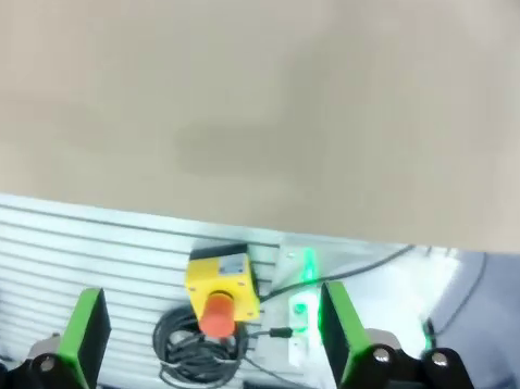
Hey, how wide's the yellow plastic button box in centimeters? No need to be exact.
8 centimeters or so.
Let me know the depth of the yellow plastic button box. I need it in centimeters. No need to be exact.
Looks like 43 centimeters.
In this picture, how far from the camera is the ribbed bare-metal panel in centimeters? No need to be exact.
Approximately 50 centimeters.
